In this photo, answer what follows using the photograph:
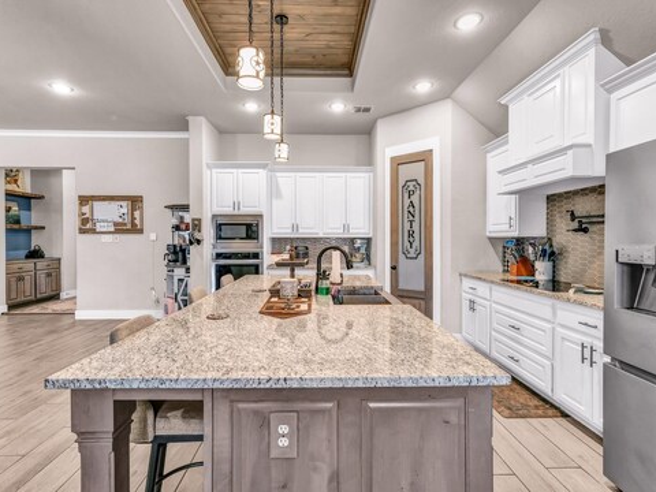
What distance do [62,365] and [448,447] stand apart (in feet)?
13.2

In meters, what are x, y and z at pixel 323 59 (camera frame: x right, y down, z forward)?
(-0.05, -1.95, 3.92)

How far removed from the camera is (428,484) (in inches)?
41.0

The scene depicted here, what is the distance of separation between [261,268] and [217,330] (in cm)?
370

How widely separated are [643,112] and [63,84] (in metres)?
5.09

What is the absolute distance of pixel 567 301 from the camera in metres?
2.48

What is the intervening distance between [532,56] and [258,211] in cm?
351

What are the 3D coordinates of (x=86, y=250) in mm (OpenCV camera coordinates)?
(-3752, 73, 5770)

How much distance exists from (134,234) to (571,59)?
578cm

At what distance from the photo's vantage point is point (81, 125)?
5420 mm

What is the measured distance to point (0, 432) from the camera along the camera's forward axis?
246cm

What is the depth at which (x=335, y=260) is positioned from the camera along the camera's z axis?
271cm

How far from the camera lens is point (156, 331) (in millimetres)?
1482

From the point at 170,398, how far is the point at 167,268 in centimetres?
479

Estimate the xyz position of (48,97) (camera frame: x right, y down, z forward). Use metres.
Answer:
(-3.31, -1.76, 4.39)

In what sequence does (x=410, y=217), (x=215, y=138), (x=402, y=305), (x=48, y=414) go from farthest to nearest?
(x=215, y=138), (x=410, y=217), (x=48, y=414), (x=402, y=305)

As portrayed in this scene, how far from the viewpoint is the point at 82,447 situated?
3.27 ft

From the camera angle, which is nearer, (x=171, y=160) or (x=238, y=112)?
(x=238, y=112)

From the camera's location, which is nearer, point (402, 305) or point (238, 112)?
point (402, 305)

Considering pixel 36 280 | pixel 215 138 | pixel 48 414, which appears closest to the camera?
pixel 48 414

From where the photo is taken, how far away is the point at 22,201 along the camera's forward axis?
7908 millimetres

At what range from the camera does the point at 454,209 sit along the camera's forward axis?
4329 millimetres

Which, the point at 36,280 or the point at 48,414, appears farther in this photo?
the point at 36,280
